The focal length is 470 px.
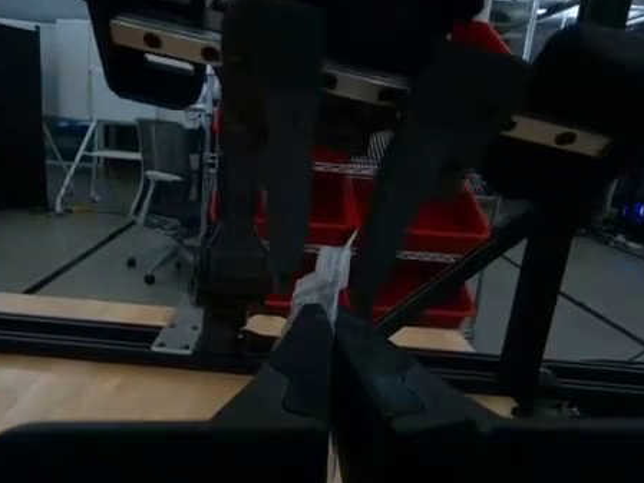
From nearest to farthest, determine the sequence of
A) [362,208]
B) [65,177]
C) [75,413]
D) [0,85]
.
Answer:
[75,413] → [362,208] → [0,85] → [65,177]

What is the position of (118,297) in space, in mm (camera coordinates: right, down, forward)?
(-1173, 321, 2574)

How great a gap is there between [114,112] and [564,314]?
409.3 centimetres

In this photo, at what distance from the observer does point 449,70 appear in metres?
0.14

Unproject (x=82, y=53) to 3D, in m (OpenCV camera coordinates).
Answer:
(-2.225, -1.747, 4.128)

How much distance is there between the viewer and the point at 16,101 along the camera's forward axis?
3.72 m

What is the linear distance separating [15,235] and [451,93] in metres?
4.07

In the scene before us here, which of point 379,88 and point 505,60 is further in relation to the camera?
point 379,88

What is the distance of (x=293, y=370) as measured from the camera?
6.9 centimetres

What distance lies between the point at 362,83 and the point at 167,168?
2.96 metres

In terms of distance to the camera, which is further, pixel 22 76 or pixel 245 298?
pixel 22 76

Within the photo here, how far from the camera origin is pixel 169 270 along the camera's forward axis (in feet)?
10.14

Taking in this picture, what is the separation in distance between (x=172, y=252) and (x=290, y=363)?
10.564 ft

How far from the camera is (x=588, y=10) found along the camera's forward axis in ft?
1.56

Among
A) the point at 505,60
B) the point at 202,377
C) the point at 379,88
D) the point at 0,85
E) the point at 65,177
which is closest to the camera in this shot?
the point at 505,60

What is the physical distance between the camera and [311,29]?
13.1cm

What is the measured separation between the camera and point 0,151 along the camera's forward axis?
3.68 meters

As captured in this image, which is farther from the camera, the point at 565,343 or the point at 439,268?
the point at 565,343

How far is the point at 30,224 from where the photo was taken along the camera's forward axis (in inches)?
147.43

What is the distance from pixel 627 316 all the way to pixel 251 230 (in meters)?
3.44

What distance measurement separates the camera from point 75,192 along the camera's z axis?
4448mm

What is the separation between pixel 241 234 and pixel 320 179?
1.44 meters

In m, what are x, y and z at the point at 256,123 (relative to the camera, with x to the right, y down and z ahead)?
(-0.023, -0.040, 0.158)
